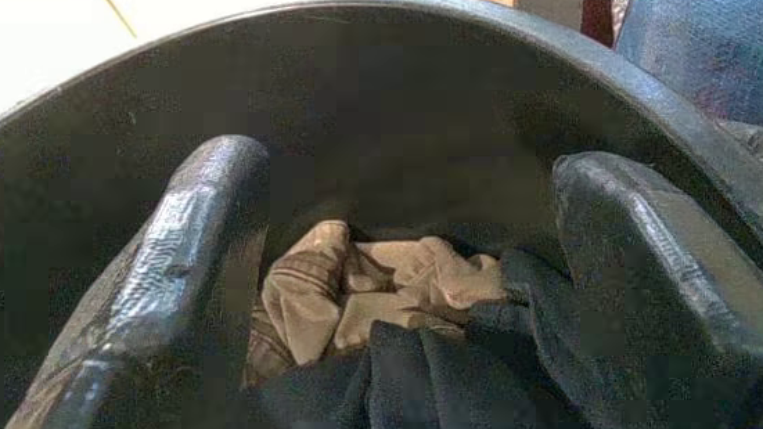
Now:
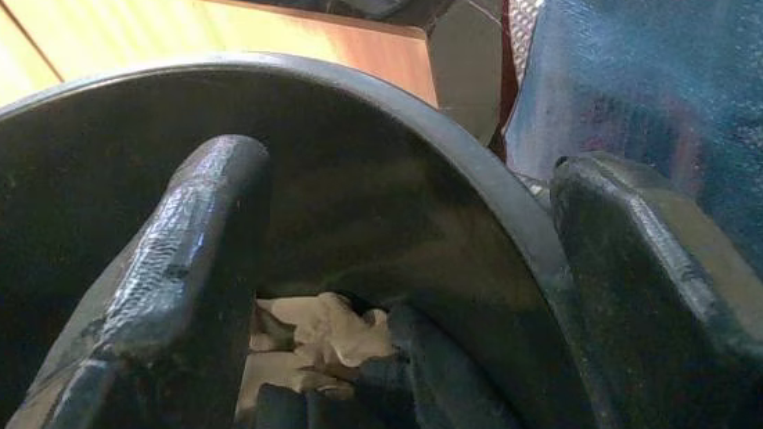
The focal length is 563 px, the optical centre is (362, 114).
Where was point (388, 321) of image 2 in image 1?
[498, 266]
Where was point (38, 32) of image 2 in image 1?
out of view
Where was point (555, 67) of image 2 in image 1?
[669, 11]
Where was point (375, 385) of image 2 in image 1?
[488, 327]
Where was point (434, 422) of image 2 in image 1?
[560, 364]
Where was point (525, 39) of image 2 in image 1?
out of view
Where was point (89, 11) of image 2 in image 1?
out of view
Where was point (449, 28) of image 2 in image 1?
out of view
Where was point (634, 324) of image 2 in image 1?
on the gripper
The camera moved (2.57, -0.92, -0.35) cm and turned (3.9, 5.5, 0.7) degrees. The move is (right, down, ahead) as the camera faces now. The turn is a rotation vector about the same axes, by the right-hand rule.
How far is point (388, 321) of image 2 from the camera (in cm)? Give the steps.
Same point in image 1: (498, 266)
Lens distortion: small
Corrected for the turn = (498, 266) rotated by (-3.9, -5.5, -0.7) degrees = (446, 303)
Disparity in x = 446 - 388 = 58 px
Pixels from centre = 446 - 362 = 84 px
Depth = (focal length · move right - pixels from centre · move ahead) / disparity = (563 · 2.57 - 84 · (-0.35)) / 58 = (1446.91 - (-29.4)) / 58 = 1476.31 / 58 = 25.5 cm
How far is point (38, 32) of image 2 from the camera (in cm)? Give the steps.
Same point in image 1: out of view, so can't triangulate
Estimated depth ≈ 102.6 cm
